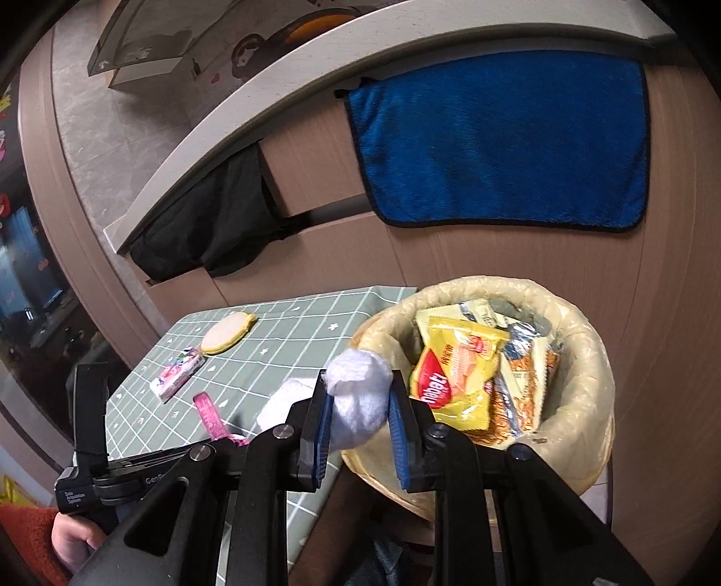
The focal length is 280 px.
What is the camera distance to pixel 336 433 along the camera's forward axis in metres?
0.10

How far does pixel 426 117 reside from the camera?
241mm

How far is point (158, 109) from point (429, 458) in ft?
4.80

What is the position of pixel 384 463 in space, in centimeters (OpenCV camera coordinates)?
(1.9, 11.7, 18.3)

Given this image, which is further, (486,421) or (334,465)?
(334,465)

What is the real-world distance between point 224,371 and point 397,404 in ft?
1.18

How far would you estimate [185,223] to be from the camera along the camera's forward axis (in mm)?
459

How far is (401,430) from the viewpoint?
0.08 metres

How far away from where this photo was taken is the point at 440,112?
23.2 cm

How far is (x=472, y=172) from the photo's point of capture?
0.856 ft

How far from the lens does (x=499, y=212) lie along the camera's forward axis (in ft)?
0.91

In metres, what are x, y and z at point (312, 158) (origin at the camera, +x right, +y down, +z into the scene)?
(-0.061, -0.194, 0.327)

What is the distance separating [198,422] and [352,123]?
1.364ft

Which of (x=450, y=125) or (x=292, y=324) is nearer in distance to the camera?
(x=450, y=125)

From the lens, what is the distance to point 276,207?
38.3 centimetres

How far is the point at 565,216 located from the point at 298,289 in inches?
16.88

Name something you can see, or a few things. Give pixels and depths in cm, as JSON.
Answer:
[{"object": "bin", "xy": [590, 360], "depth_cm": 16.0}, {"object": "black cloth", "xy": [211, 225], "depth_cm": 45.1}, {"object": "blue towel", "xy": [500, 139], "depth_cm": 22.5}, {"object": "white tissue ball", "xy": [360, 397], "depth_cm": 10.1}, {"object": "yellow snack bag", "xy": [455, 374], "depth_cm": 21.8}]

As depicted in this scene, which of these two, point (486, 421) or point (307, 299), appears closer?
point (486, 421)
